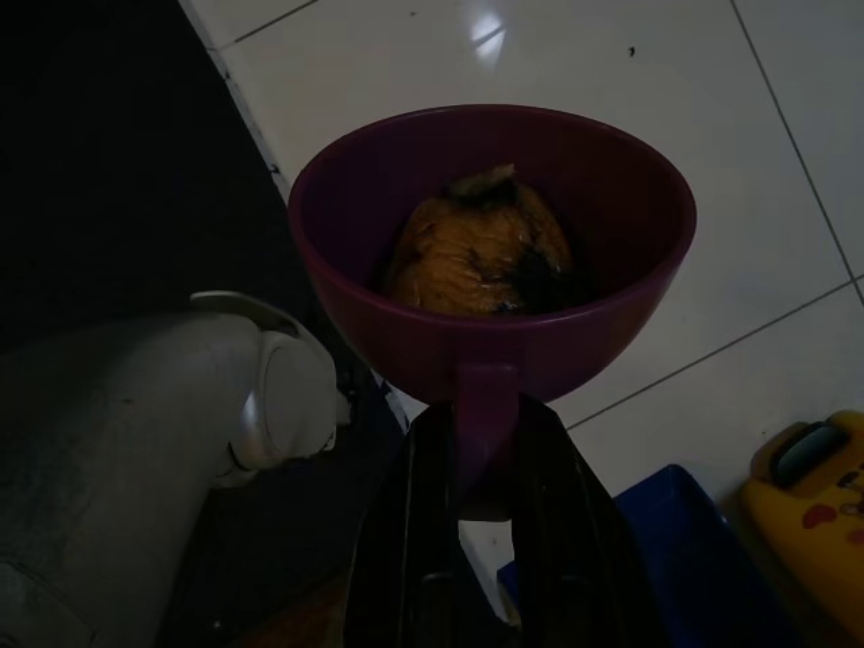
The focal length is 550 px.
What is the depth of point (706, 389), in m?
0.700
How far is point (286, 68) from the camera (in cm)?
64.9
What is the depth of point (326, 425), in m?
0.388
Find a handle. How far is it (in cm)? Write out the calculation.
Location: (488, 388)
Edge pixels: (481, 518), (489, 365)
Apparent size = sqrt((489 - 481)^2 + (518 - 365)^2) = 153 px
Actual size ≈ 2.6 cm
Depth = focal length * actual size / apparent size = 550 * 2.6 / 153 = 9.3 cm
